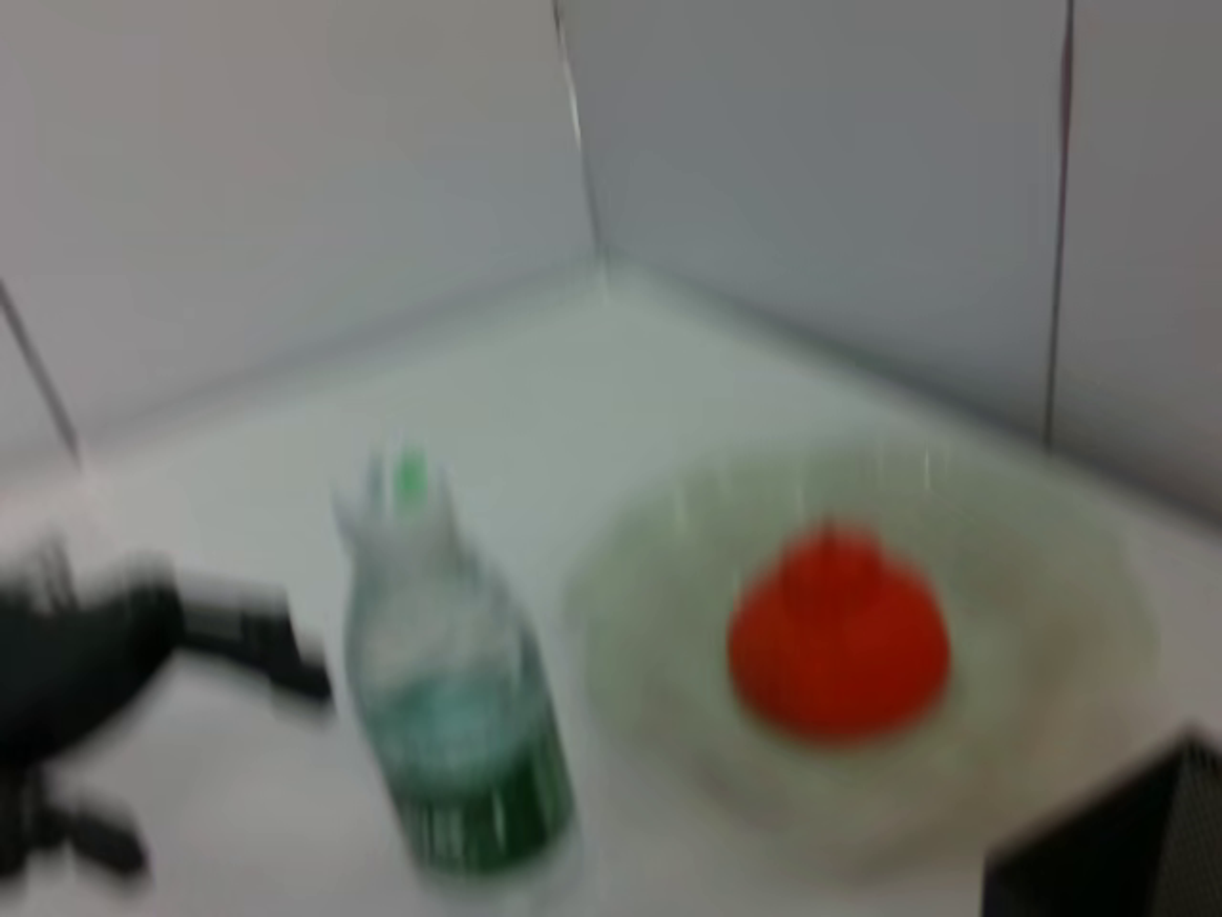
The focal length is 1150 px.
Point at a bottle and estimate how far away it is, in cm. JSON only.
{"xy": [447, 679], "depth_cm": 34.4}
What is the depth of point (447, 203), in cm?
83.5
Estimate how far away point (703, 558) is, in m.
0.505
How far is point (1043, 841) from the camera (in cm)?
28.6
